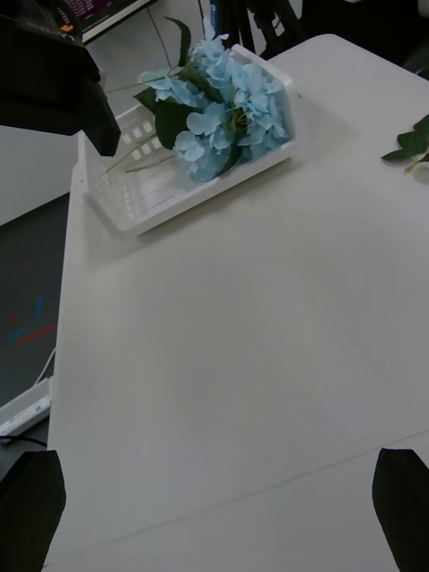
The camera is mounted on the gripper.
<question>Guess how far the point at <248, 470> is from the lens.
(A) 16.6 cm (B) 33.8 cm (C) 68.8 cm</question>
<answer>(B) 33.8 cm</answer>
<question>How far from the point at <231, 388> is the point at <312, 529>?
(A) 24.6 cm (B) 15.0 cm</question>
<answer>(B) 15.0 cm</answer>
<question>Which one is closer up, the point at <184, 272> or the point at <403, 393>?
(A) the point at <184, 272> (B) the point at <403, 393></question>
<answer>(B) the point at <403, 393></answer>
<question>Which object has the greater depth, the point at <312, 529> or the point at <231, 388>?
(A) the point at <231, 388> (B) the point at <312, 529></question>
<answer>(A) the point at <231, 388></answer>
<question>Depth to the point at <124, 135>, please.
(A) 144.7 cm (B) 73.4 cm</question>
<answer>(B) 73.4 cm</answer>
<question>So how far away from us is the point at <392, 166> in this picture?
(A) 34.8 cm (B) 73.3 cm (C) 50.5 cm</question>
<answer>(C) 50.5 cm</answer>
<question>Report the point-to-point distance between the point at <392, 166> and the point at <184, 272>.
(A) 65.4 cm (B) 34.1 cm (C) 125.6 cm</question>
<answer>(B) 34.1 cm</answer>
